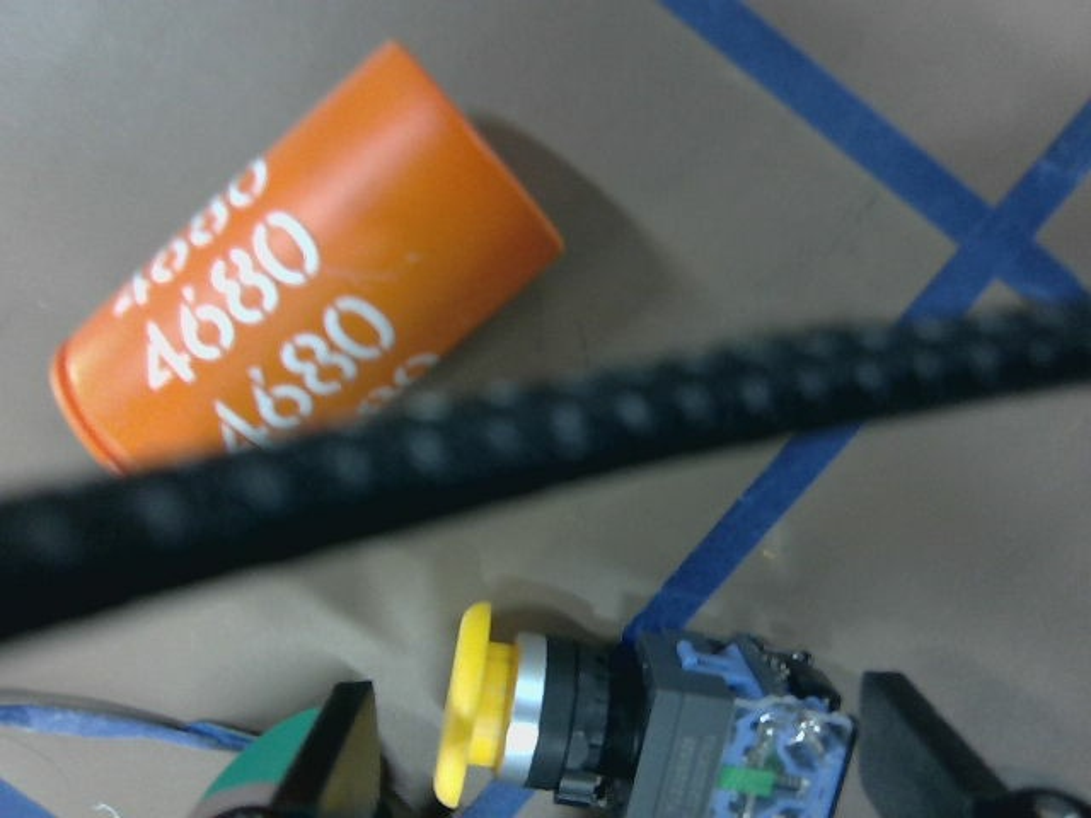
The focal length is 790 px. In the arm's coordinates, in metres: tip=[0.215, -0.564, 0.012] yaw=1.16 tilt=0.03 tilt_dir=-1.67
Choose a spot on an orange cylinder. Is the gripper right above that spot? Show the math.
Orange cylinder: at (365, 242)
Where the gripper would land: (611, 695)
Offset right in the image ~ -0.038 m
Offset up in the image ~ 0.088 m
Image right, in the arm's axes = (cos(yaw), sin(yaw)) = (cos(1.16), sin(1.16)) = (0.399, 0.917)
Image up, in the arm's axes = (-sin(yaw), cos(yaw)) = (-0.917, 0.399)
Move = offset right * image right + offset up * image up = -0.038 * (0.399, 0.917) + 0.088 * (-0.917, 0.399) = (-0.096, 0.000) m
Target = tip + move = (0.215, -0.564) + (-0.096, 0.000) = (0.119, -0.564) m
Distance to move = sqrt((-0.096)**2 + 0.000**2) = 0.096 m
Lined up (within 0.02 m)? 0.096 >= 0.02, so no
